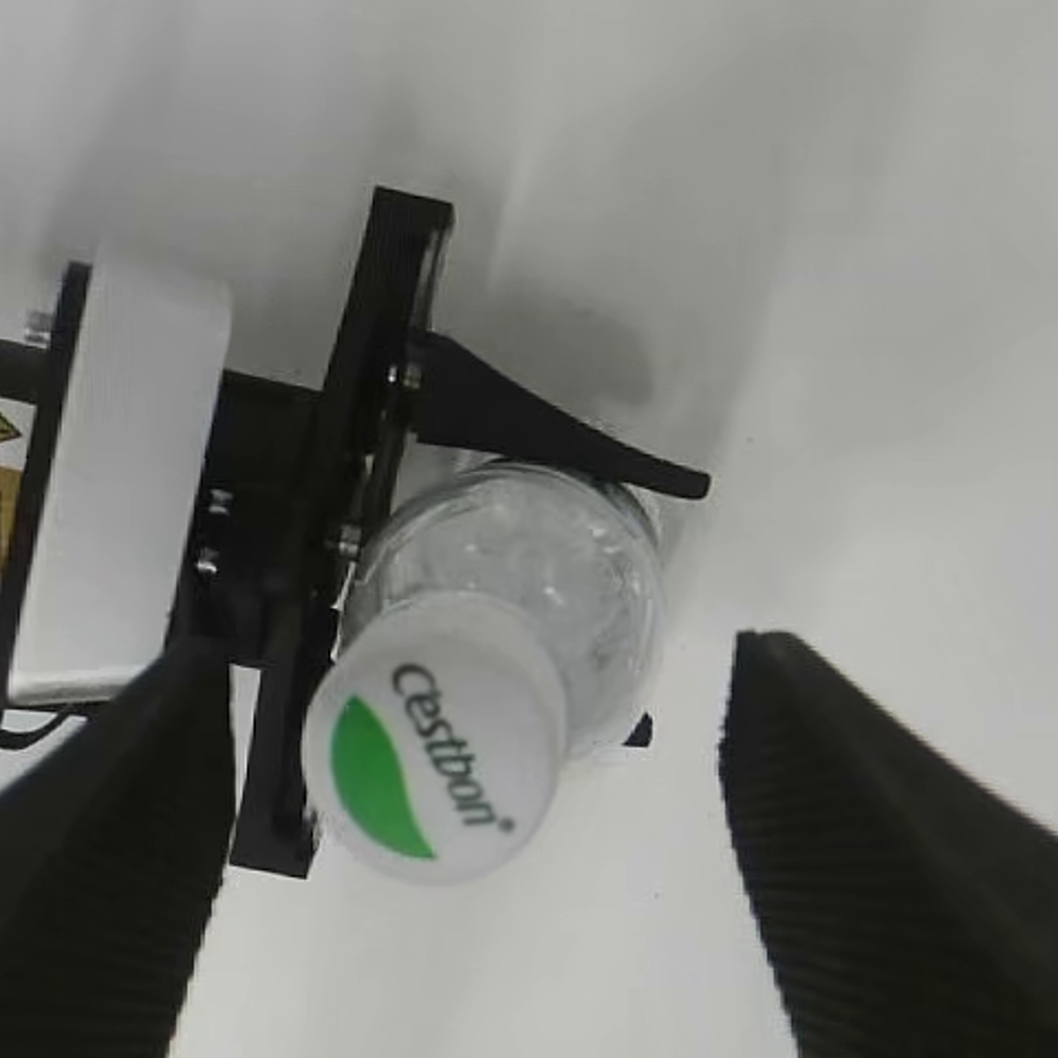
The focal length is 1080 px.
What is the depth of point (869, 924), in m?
0.084
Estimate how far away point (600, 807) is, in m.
0.301
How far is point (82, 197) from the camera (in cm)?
29.3
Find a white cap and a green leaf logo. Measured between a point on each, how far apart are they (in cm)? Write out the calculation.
White cap: at (435, 721), depth ≈ 12.6 cm
Green leaf logo: at (366, 770), depth ≈ 12.8 cm
Offset across the image ≈ 1.0 cm
Depth offset = 12.8 - 12.6 = 0.2 cm
Total distance = sqrt(offset across the image^2 + depth offset^2) = sqrt(1.0^2 + 0.2^2) = 1.0 cm
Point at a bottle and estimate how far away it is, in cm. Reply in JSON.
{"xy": [470, 649], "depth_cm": 12.6}
